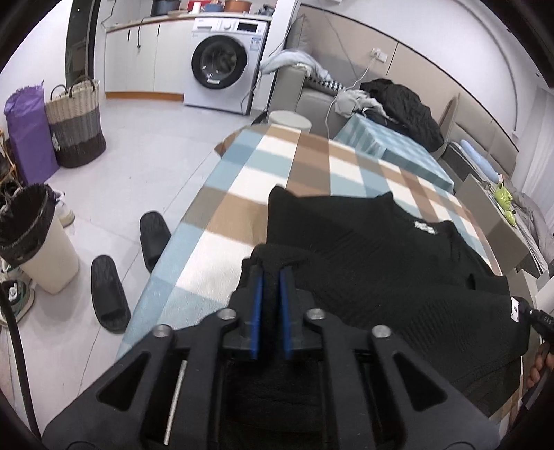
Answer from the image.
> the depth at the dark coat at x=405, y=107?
125.0 centimeters
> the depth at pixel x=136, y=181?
88.2 centimeters
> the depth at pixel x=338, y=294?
14.5 centimeters
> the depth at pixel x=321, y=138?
43.9 centimeters
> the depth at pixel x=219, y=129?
139.8 centimeters
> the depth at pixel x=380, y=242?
20.6 centimeters
